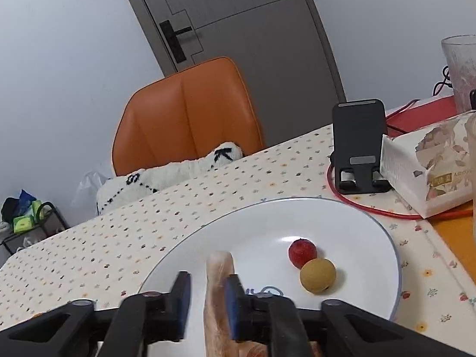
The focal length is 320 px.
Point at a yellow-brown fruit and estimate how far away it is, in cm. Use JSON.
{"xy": [317, 275], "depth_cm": 22.0}
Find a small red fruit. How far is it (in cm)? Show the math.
Position in the image: (302, 252)
Opposite edges: (290, 260), (313, 243)
Size in the image = √((313 - 290)² + (260 - 243)²) = 29 px
Real size ≈ 2.3 cm
Depth = focal length · real size / size in the image = 320 · 2.3 / 29 = 25.4 cm
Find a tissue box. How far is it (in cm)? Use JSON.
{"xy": [425, 173], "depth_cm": 21.3}
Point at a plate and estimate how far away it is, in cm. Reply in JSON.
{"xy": [347, 229], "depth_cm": 23.8}
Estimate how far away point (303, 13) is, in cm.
141.2
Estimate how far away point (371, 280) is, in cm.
19.4
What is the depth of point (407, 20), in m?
0.730
